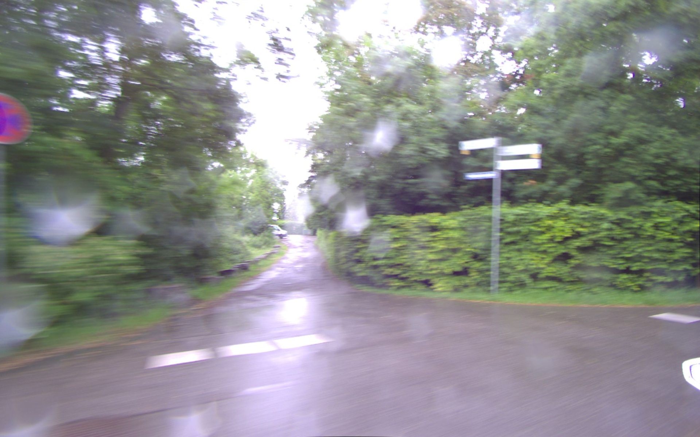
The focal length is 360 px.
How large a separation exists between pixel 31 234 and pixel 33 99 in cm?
177

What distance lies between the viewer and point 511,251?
8734mm

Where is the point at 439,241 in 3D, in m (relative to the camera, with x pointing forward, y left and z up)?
(9.63, -2.33, -0.53)

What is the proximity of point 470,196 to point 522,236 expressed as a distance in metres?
2.51

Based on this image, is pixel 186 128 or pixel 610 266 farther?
pixel 610 266

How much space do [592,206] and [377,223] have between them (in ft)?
17.9

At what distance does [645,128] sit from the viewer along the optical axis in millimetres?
9054

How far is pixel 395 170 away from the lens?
461 inches

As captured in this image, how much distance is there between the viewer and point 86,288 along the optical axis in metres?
5.98

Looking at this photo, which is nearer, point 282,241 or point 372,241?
point 372,241

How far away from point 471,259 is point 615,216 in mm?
3302

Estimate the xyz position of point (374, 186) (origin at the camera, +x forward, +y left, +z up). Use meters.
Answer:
(11.64, -0.70, 1.07)

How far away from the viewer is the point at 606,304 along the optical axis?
23.8 ft

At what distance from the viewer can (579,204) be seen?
877cm

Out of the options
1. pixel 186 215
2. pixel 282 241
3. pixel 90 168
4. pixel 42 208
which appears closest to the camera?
pixel 42 208

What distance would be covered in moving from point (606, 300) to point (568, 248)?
1432mm

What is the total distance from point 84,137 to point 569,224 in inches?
398

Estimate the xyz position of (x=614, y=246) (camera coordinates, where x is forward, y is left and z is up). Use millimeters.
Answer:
(8128, -5936, -558)

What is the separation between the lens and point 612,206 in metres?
8.25

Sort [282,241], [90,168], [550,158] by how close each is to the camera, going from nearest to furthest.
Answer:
[90,168], [550,158], [282,241]

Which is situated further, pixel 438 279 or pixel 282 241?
pixel 282 241

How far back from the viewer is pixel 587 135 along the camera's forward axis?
28.3 ft

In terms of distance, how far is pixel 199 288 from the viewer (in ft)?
34.4
